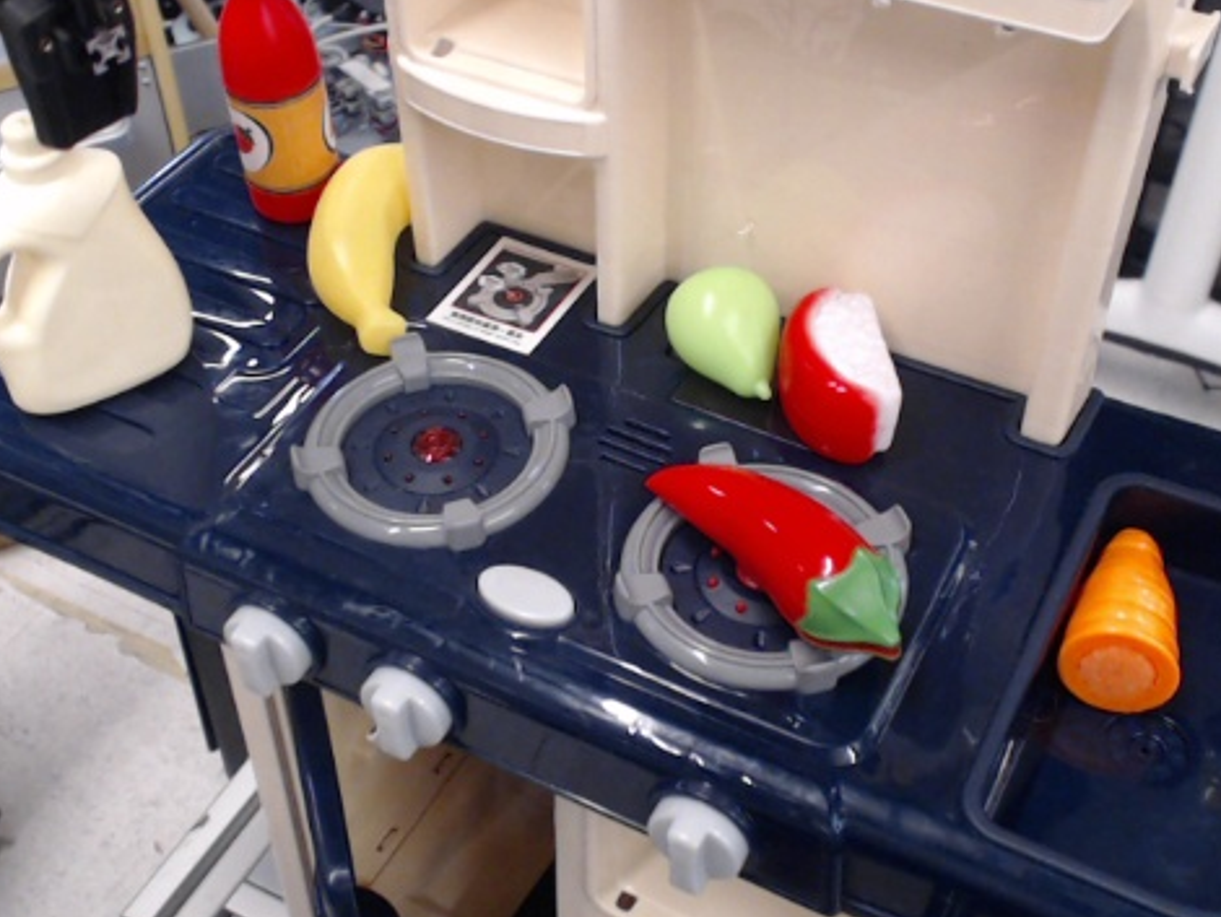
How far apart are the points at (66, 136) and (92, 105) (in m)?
0.01
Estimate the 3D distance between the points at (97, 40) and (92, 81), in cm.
3.6
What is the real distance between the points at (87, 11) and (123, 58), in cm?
1.6
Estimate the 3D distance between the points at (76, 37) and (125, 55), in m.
0.01
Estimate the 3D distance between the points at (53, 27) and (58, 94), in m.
0.02
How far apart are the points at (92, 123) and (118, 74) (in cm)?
1.6
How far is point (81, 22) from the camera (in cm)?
38.2
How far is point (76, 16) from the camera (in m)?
0.38
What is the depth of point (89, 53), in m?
0.38
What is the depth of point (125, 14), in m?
0.40
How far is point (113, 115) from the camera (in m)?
0.43
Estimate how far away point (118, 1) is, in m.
0.39
